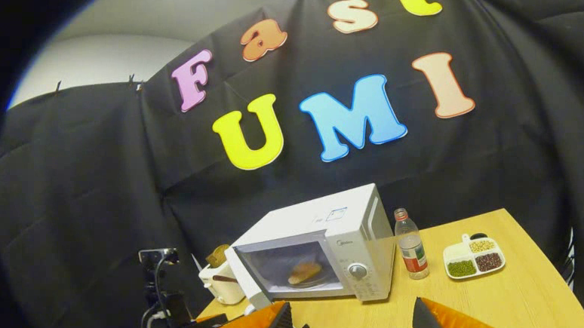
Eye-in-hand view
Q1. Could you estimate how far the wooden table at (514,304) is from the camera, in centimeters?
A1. 23.1 cm

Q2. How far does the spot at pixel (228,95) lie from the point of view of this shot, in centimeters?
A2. 102.8 cm

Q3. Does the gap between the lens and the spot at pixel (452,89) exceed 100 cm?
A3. No

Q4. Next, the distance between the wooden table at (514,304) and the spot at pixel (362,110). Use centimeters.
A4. 80.8 cm

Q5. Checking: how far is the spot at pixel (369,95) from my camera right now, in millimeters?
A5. 809 mm

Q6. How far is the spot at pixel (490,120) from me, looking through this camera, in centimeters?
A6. 62.4 cm

